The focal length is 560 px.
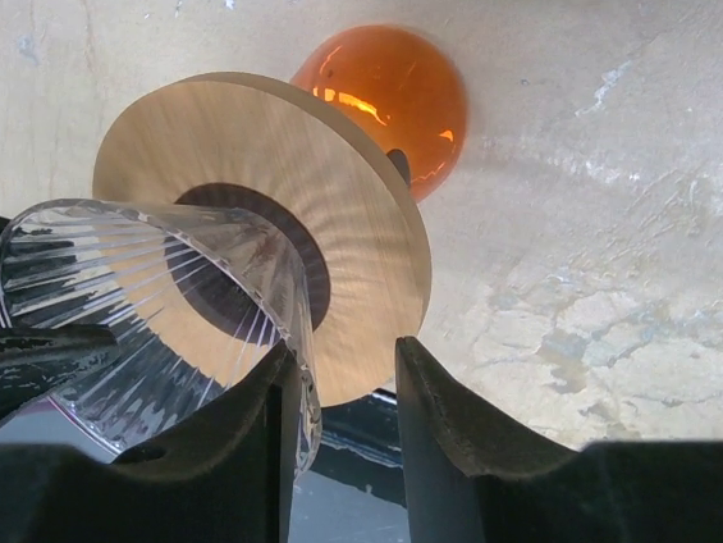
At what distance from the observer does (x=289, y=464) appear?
11.0 cm

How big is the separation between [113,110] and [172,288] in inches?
8.46

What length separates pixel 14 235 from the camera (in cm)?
14.0

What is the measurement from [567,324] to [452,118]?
135mm

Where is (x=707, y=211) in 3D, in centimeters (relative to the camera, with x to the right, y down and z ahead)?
(16.0, -2.8, 25.9)

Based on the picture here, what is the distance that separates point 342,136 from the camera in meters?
0.147

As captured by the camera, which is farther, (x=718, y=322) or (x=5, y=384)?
(x=718, y=322)

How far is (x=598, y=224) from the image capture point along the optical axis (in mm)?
280

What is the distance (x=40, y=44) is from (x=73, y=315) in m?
0.257

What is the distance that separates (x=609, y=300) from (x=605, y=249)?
0.032m

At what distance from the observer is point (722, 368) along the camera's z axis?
29.8 cm

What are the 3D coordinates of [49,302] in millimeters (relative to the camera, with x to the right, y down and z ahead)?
(-88, 9, 155)

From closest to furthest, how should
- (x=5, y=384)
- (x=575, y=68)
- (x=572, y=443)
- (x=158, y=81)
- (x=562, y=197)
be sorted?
(x=5, y=384)
(x=575, y=68)
(x=562, y=197)
(x=158, y=81)
(x=572, y=443)

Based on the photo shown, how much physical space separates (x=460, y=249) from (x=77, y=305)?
207 millimetres

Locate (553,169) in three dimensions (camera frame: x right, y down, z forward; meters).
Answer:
(0.094, -0.049, 0.273)

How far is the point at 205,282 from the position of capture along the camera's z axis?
186 mm

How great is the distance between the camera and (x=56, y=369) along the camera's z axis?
148mm

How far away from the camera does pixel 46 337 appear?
5.49 inches

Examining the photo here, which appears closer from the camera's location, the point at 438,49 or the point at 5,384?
the point at 5,384

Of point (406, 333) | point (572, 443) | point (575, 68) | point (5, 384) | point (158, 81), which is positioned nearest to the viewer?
point (5, 384)

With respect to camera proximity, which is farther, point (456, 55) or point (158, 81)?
point (158, 81)

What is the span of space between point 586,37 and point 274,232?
168 mm

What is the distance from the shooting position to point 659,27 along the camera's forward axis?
229 mm
